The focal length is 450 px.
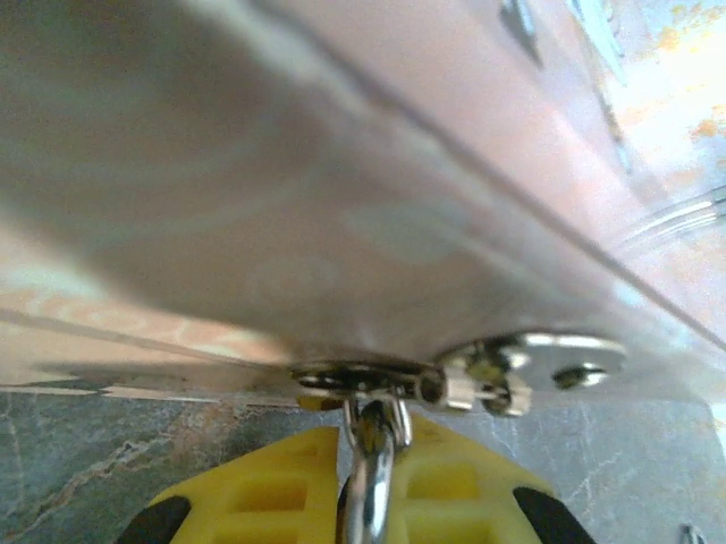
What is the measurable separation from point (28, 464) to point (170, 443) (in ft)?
0.07

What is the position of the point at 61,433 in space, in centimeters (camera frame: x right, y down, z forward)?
(-5.0, 2.7, 7.5)

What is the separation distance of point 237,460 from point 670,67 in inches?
20.44

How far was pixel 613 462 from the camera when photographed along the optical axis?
0.793 ft

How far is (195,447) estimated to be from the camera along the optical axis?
0.09 m

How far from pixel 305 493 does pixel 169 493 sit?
0.02 meters

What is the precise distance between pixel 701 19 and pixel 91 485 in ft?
1.74

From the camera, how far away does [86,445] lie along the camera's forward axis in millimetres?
77

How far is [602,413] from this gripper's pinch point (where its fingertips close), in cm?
21.5

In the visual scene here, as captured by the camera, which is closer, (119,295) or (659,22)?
(119,295)

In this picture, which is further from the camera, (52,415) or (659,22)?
(659,22)

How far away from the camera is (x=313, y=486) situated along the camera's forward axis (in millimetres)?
67

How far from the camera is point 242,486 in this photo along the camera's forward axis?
6.5 cm

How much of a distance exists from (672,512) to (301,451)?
0.33 metres

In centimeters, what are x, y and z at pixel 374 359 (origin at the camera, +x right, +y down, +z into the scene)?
(0.3, 1.3, 6.9)

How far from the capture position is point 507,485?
6.3 cm

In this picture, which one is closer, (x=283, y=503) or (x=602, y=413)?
(x=283, y=503)

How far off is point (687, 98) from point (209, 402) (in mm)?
549

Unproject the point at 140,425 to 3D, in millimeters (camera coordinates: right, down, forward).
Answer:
(-41, 29, 84)

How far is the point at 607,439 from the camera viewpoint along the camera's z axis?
246 millimetres

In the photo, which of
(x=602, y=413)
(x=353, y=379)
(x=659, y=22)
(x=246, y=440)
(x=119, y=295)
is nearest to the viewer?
(x=119, y=295)

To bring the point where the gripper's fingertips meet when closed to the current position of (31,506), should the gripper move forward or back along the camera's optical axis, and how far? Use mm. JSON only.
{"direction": "back", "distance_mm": 24}

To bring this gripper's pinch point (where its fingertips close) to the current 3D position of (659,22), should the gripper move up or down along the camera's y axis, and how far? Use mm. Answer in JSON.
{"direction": "up", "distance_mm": 250}

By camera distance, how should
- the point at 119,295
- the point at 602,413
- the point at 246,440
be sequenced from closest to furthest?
the point at 119,295 → the point at 246,440 → the point at 602,413

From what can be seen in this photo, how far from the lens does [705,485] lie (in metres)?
0.36

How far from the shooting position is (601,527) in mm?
209

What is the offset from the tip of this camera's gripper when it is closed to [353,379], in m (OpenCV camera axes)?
(-0.002, -0.018, -0.022)
